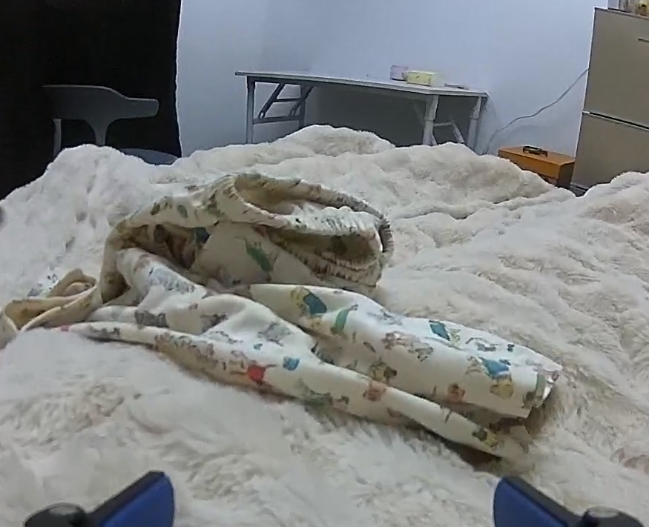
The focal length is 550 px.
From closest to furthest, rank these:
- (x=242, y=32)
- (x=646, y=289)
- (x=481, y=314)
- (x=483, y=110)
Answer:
(x=481, y=314), (x=646, y=289), (x=483, y=110), (x=242, y=32)

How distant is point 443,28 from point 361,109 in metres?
0.484

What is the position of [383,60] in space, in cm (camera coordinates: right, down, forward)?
(24.6, -87.8, 225.0)

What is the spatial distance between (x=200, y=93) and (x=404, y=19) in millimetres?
948

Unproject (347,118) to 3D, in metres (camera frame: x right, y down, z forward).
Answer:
(0.094, -0.620, 2.289)

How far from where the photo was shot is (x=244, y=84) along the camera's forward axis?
2.558 m

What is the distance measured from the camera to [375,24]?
7.351 feet

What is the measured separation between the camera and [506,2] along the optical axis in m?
1.876

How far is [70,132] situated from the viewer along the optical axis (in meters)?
1.661

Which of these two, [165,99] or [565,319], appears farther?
[165,99]

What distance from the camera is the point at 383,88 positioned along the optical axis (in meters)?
1.919

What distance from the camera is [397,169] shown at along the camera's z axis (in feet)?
3.844

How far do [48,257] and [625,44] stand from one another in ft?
5.105

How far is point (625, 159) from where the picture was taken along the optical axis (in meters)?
1.413

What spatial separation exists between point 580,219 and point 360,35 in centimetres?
188.7

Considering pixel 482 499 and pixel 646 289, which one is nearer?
pixel 482 499

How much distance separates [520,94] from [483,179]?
3.090 ft

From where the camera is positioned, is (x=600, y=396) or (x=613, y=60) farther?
(x=613, y=60)

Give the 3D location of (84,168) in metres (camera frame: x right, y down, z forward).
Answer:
(-0.443, -0.190, 0.957)

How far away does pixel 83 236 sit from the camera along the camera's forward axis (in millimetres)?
799

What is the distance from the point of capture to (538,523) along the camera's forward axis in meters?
0.098

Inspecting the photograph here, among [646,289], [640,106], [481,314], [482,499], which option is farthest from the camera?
[640,106]

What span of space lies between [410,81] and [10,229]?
1645mm
